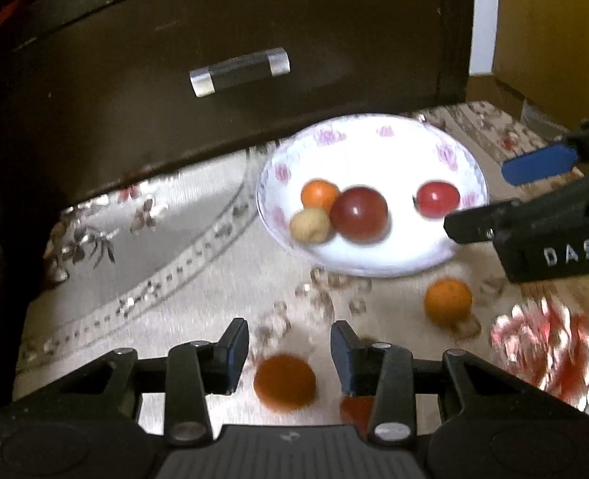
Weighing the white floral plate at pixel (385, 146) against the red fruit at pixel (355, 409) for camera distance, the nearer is the red fruit.
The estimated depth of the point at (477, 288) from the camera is 22 centimetres.
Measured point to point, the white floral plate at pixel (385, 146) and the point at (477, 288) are 16 centimetres apart.
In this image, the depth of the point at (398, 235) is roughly 25 centimetres.
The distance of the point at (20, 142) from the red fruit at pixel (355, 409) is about 37 centimetres.
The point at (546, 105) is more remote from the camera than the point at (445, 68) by 30 centimetres.
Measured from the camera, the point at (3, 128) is 24 centimetres away.
